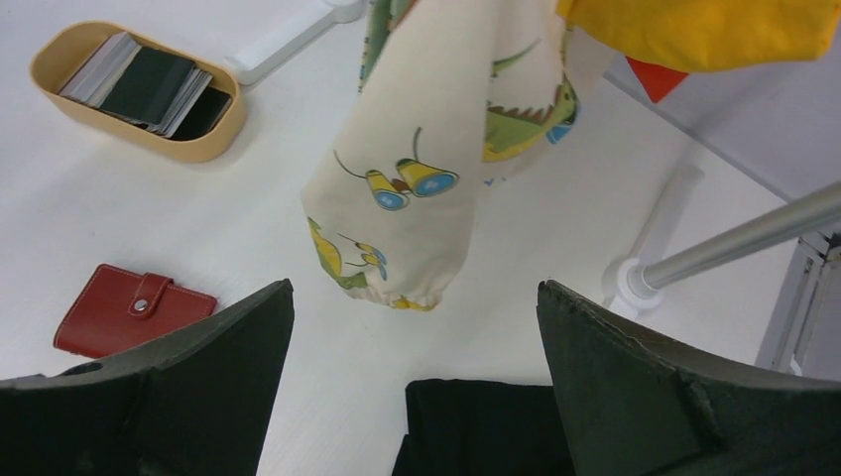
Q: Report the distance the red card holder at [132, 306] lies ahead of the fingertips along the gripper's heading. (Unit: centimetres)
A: About 10.1 cm along the axis.
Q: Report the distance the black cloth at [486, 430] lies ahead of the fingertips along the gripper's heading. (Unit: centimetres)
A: About 2.3 cm along the axis.
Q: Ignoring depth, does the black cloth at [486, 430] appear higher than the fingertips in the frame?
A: No.
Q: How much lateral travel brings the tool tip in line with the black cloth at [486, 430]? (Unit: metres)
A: From here, 0.060 m to the right.
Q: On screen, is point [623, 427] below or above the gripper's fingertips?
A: Point [623, 427] appears below the gripper's fingertips in the picture.
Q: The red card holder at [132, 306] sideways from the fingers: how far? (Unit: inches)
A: It comes to 9.4 in to the left.
